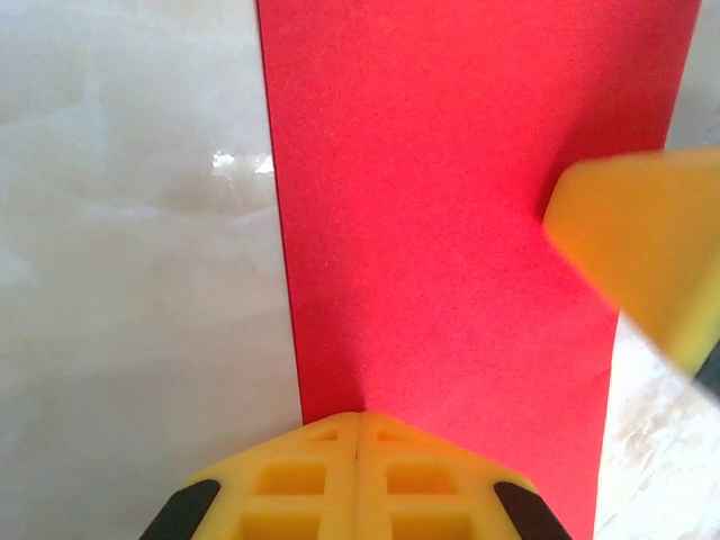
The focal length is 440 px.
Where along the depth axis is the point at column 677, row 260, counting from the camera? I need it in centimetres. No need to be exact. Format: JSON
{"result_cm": 6}
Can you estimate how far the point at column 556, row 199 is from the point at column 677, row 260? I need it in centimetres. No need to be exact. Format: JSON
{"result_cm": 4}
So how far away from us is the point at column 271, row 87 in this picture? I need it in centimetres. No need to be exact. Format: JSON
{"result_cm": 6}
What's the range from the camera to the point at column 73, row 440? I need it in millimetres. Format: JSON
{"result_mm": 66}
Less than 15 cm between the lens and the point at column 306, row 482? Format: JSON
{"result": true}
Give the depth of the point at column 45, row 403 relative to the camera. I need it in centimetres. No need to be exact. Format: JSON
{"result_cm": 6}
